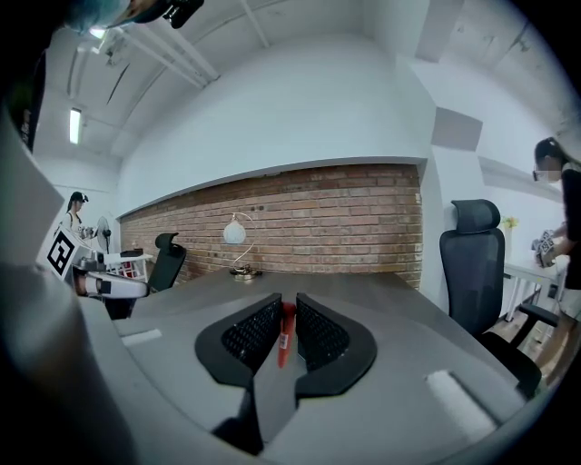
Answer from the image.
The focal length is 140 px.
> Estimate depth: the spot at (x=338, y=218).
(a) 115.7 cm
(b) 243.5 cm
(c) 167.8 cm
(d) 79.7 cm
(d) 79.7 cm
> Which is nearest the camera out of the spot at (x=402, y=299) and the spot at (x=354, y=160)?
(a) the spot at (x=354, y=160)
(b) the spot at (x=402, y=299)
(b) the spot at (x=402, y=299)
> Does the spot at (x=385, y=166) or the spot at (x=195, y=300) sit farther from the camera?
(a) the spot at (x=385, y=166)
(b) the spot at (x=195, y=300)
(a) the spot at (x=385, y=166)
